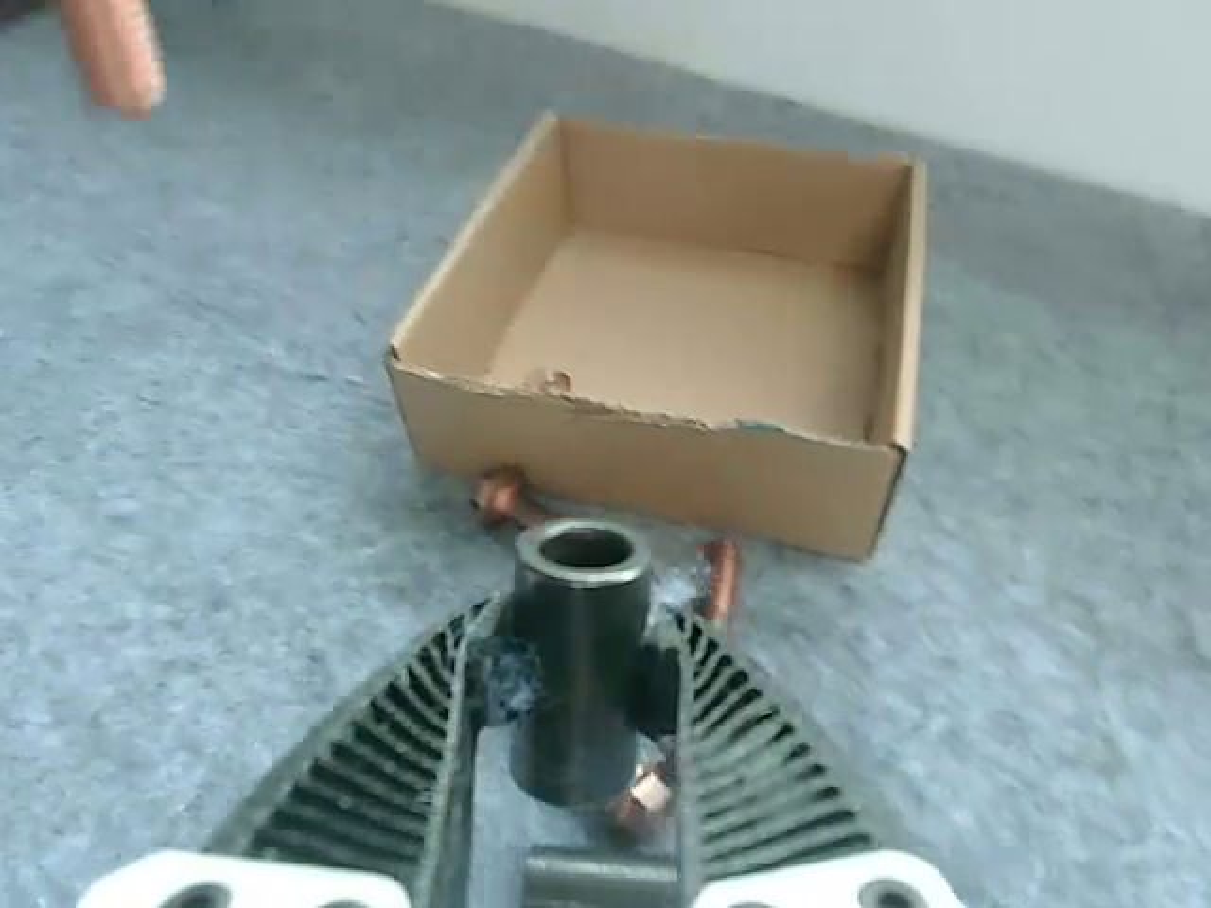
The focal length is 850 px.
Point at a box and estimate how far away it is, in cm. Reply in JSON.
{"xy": [721, 288], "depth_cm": 35.2}
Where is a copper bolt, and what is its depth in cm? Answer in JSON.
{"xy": [502, 500], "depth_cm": 26.4}
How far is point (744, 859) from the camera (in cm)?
8.1
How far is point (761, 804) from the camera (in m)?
0.087
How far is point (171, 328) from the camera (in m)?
0.342
